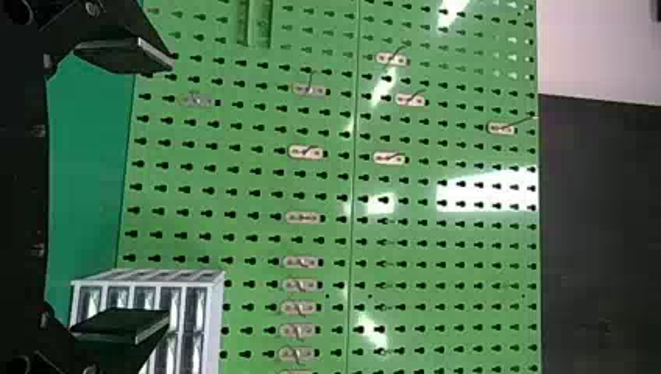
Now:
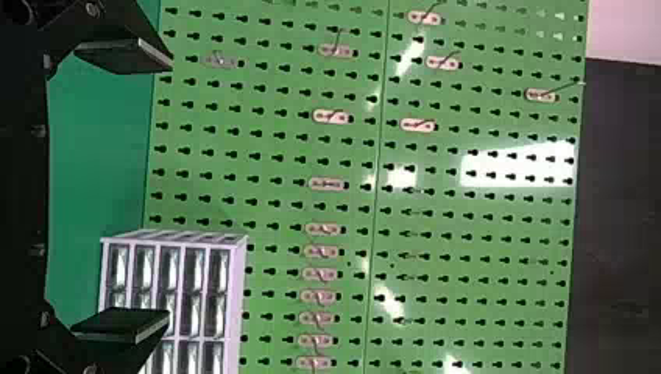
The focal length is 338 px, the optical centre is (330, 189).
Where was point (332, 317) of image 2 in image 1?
[312, 351]
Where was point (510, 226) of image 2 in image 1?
[481, 252]
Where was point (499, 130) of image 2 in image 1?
[466, 161]
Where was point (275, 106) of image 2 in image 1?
[251, 143]
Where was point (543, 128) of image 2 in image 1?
[505, 159]
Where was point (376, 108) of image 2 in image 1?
[349, 143]
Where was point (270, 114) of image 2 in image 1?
[246, 151]
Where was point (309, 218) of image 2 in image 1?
[286, 252]
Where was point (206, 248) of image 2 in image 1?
[182, 286]
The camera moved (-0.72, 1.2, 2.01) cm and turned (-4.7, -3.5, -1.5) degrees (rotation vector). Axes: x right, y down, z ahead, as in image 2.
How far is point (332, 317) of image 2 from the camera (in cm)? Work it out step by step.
Match in image 1: (312, 351)
Lens distortion: small
With the camera's turn undone = (312, 351) rotated by (4.7, 3.5, 1.5) degrees = (329, 318)
Disparity in x = 329 - 332 = -3 px, too small to triangulate
Depth by eye: about 75.0 cm
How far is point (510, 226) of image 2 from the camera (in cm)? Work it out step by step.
Match in image 1: (481, 252)
Lens distortion: small
With the camera's turn undone = (481, 252) rotated by (4.7, 3.5, 1.5) degrees = (503, 229)
Disparity in x = 503 - 510 = -7 px, too small to triangulate
Depth by eye: about 79.4 cm
